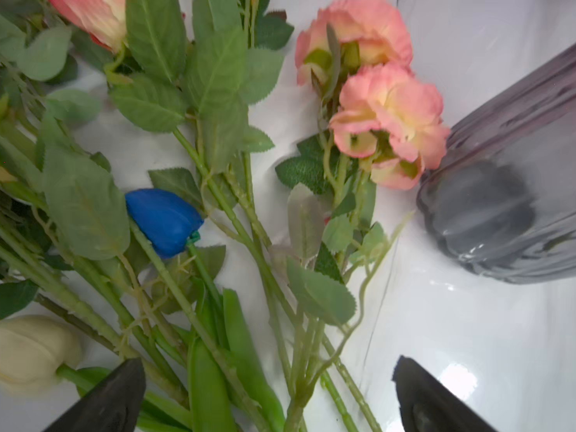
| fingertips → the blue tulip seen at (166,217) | 3.7 inches |
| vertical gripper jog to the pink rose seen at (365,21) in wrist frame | up by 4.6 inches |
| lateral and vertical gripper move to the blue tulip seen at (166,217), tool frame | left by 2.3 inches, then up by 1.1 inches |
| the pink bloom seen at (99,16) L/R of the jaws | left |
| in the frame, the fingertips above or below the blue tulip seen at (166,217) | below |
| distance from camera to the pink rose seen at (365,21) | 5.6 inches |
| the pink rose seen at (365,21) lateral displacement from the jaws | right by 2.0 inches |
